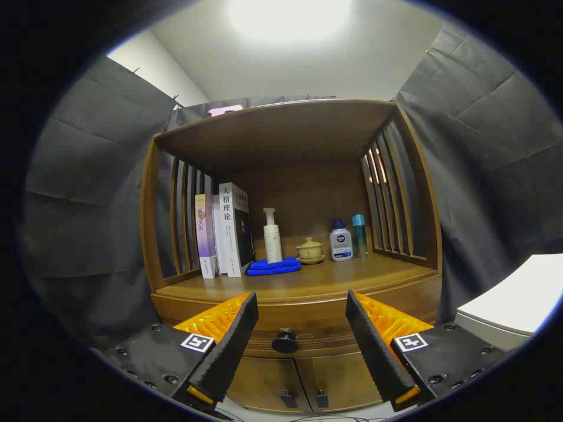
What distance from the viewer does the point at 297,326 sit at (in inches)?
9.45

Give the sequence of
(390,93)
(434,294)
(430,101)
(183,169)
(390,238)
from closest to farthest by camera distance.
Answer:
(434,294), (390,238), (183,169), (430,101), (390,93)

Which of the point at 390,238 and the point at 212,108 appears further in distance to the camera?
the point at 212,108

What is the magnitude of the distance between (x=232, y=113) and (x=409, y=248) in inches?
19.08

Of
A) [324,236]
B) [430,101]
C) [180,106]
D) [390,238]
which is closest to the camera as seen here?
[390,238]

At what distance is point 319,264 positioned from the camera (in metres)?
0.49

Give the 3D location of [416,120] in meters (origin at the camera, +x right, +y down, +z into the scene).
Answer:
(0.926, -0.772, 0.972)

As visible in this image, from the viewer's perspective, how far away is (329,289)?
278 millimetres

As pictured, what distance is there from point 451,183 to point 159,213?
1614mm

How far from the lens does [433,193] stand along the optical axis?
0.24 meters

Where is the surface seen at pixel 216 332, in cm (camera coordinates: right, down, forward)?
(-3.9, 7.6, 8.2)

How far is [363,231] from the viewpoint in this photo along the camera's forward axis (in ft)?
1.66

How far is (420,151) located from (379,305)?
0.30 m

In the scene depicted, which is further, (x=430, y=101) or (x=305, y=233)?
(x=430, y=101)

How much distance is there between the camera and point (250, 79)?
1.72 meters

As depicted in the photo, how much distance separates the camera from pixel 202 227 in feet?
1.46

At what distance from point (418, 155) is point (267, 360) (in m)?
0.49

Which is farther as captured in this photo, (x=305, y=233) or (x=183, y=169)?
(x=305, y=233)

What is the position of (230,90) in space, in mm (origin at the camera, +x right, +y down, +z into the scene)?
(-695, -1705, 1864)

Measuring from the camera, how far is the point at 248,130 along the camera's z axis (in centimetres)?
39.9

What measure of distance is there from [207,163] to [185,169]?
79 millimetres

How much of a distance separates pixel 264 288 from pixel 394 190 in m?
0.38

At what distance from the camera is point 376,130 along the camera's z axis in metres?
0.40
